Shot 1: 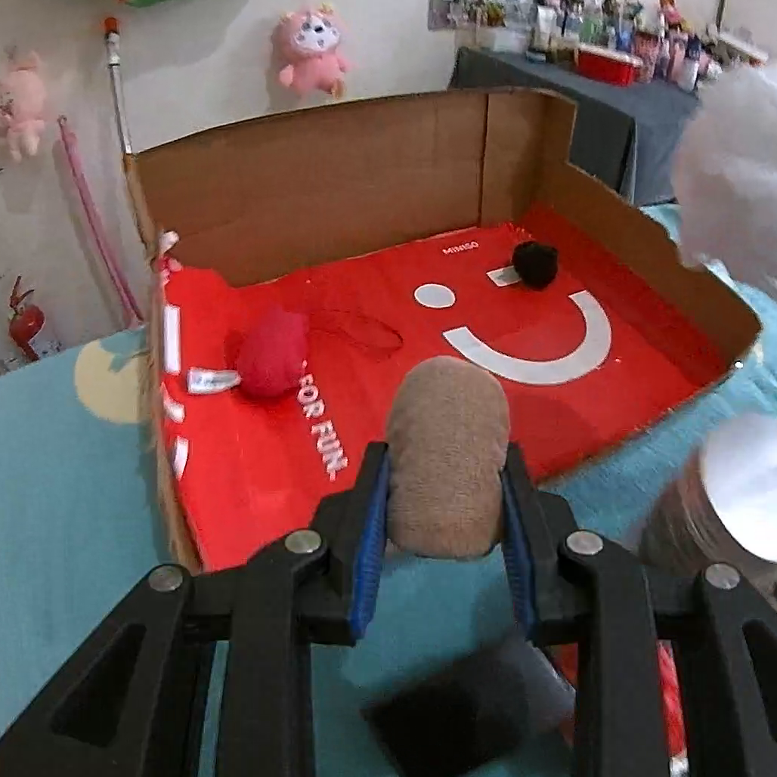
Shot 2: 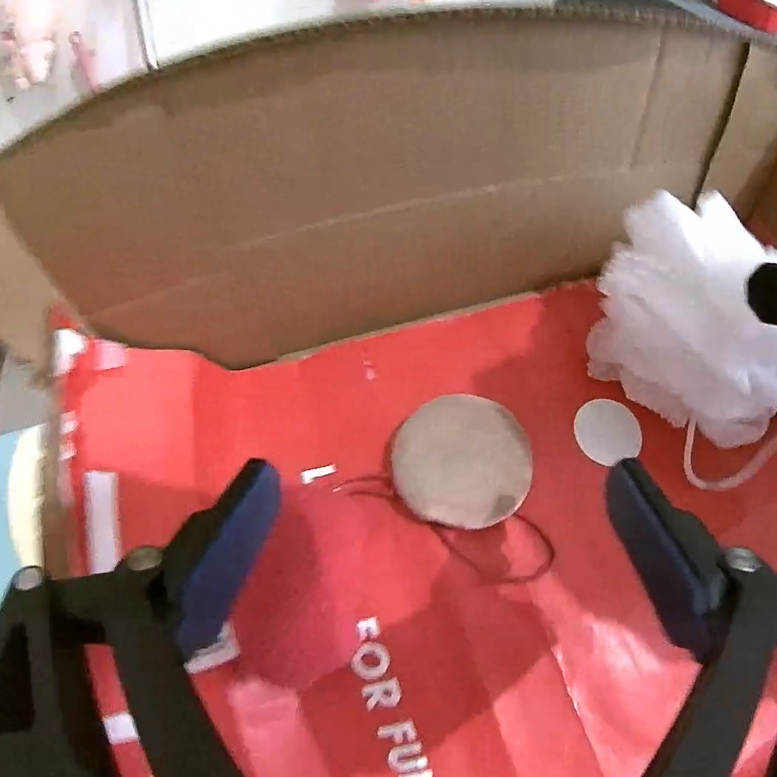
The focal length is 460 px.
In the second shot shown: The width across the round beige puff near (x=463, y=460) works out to 2.2 in.
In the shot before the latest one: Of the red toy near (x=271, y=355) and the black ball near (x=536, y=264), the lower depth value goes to the red toy.
